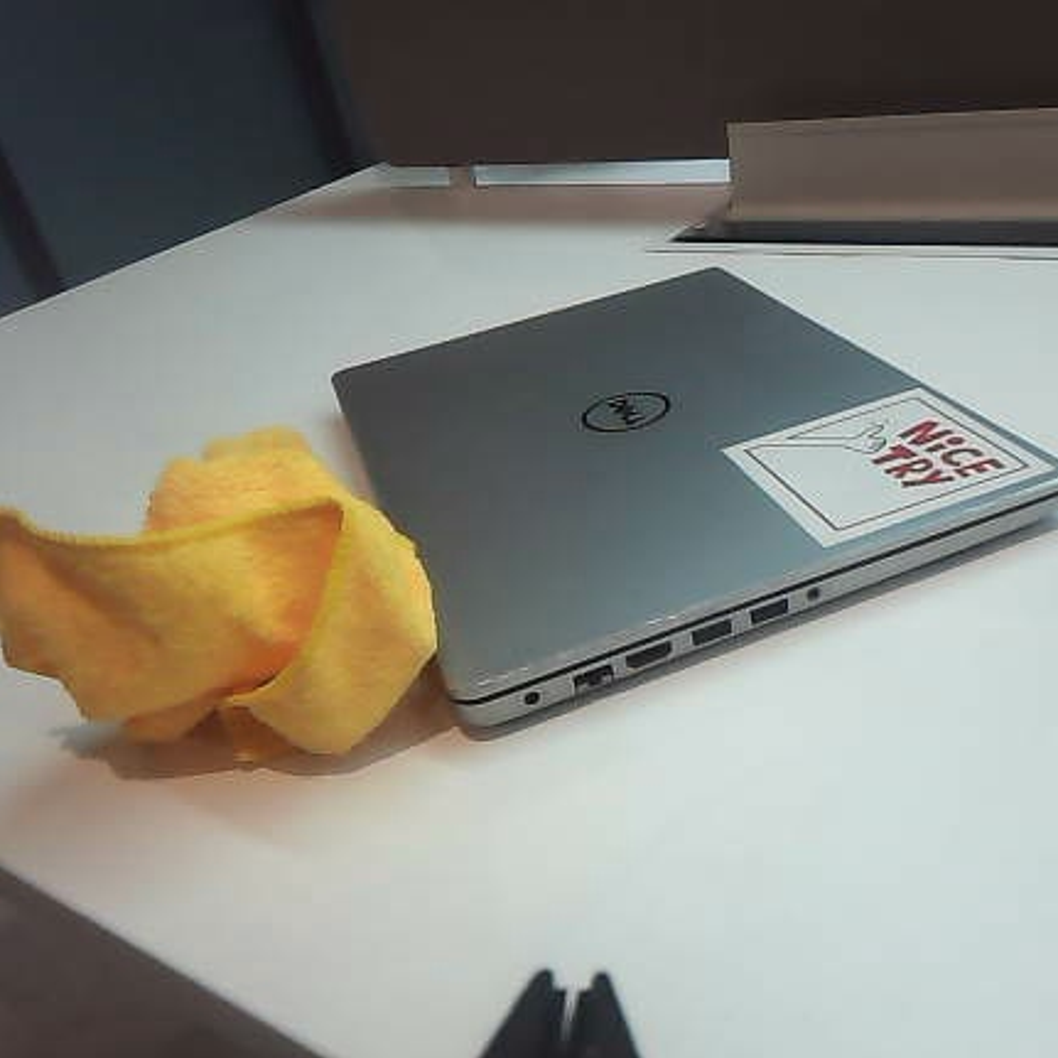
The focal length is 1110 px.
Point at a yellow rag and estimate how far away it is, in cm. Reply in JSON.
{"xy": [263, 602], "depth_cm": 33.3}
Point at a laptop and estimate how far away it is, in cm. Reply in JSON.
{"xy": [641, 477], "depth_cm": 43.6}
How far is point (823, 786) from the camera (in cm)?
30.7
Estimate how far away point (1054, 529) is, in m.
0.394
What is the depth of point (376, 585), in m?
0.334
